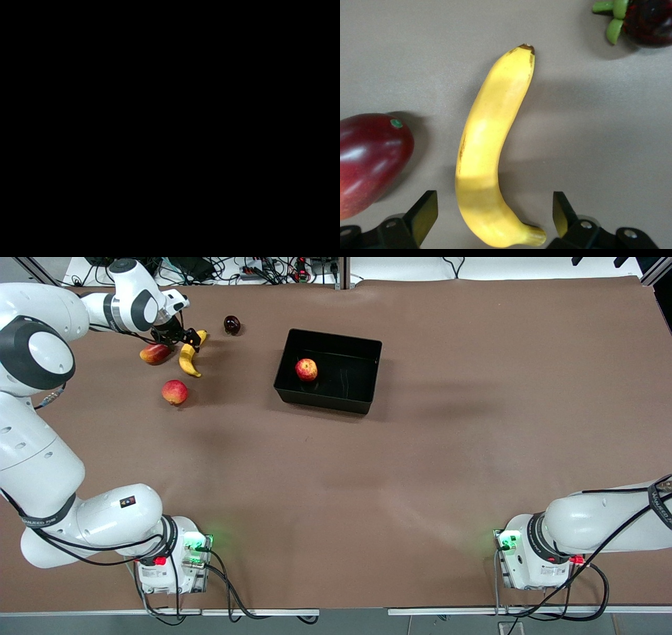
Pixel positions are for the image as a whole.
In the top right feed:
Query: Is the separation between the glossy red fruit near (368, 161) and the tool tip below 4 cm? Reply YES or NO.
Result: NO.
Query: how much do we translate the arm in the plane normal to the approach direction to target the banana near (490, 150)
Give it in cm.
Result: 0.4 to the left; 4.3 up
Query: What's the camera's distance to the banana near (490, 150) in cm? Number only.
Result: 16.4
